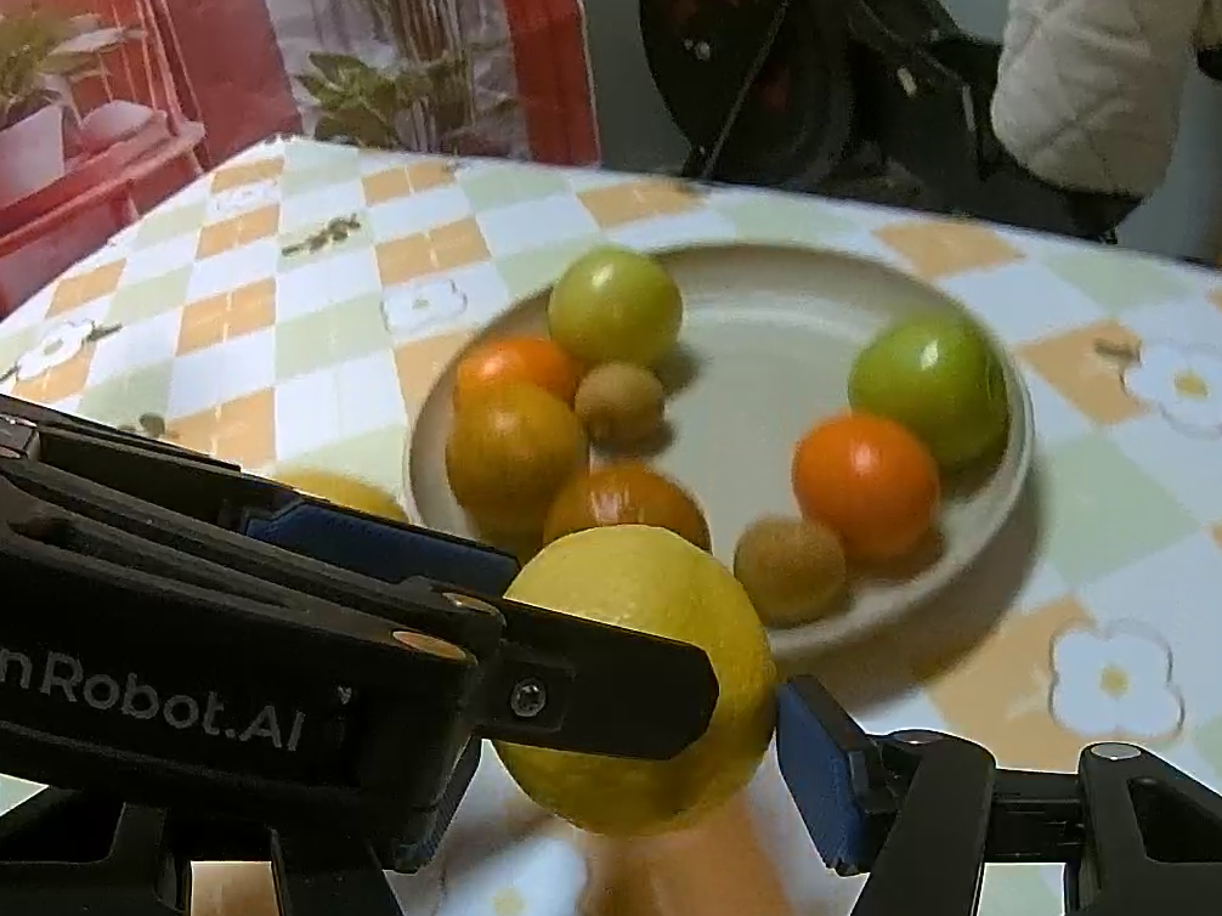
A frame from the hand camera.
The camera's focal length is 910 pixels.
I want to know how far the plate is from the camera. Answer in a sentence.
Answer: The plate sits 13.3 in from the camera.
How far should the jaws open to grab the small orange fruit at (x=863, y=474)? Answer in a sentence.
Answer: A grasp on the small orange fruit at (x=863, y=474) requires a jaw opening of about 1.7 in.
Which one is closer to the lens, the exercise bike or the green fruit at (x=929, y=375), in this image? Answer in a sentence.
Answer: For the exercise bike versus the green fruit at (x=929, y=375), closer to the camera is the green fruit.
